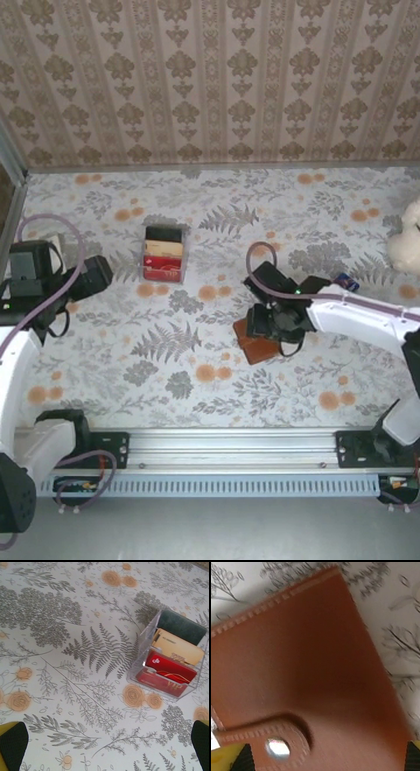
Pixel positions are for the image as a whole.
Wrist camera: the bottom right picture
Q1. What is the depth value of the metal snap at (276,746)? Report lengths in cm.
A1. About 12.0 cm.

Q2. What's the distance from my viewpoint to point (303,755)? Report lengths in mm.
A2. About 119 mm.

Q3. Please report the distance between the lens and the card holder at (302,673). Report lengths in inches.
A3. About 4.3 in.

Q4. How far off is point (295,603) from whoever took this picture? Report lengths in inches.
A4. About 4.0 in.

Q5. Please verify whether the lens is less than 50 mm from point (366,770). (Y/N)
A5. N.

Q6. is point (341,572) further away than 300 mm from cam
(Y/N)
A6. N.

